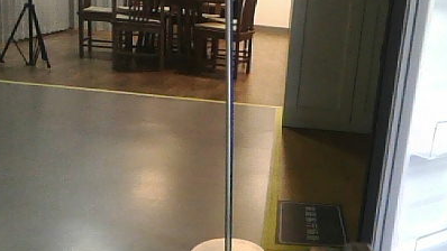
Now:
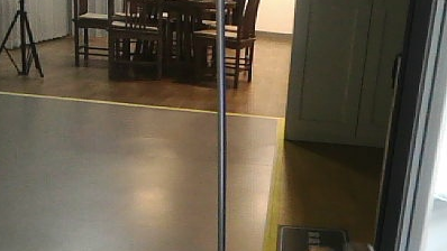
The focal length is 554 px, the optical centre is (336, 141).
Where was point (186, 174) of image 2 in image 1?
[191, 156]
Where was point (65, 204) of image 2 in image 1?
[81, 181]
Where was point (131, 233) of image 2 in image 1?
[144, 206]
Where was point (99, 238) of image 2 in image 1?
[115, 209]
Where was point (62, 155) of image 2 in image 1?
[74, 138]
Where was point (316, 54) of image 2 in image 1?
[312, 45]
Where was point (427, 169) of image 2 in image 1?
[404, 130]
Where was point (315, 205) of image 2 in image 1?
[311, 184]
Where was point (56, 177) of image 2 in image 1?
[71, 158]
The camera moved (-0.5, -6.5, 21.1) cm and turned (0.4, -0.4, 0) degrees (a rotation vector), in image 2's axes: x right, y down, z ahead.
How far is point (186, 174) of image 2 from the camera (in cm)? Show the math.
In image 1: (191, 156)
Lens distortion: small
Without the rotation = (191, 156) rotated by (-0.4, 0.4, 0) degrees = (195, 160)
Shift in y = 160 − 174 = -14 px
Pixels from centre = 160 − 141 = 19 px
Depth = (focal length × move down − pixels from centre × move ahead) ÷ shift = (554 × (-6.5) − 19 × 21.1) ÷ (-14) = (-3601 − 400.9) ÷ (-14) = -4001.9 ÷ (-14) = 285.9 cm
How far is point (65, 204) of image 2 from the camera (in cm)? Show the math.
In image 1: (81, 181)
Lens distortion: small
Without the rotation = (81, 181) rotated by (-0.4, 0.4, 0) degrees = (86, 185)
Shift in x = 86 − 65 = 21 px
Pixels from centre = 86 − 336 = -250 px
Depth = (focal length × move right − pixels from centre × move ahead) ÷ shift = (554 × (-0.5) − (-250) × 21.1) ÷ 21 = (-277 − (-5275)) ÷ 21 = 4998 ÷ 21 = 238.0 cm
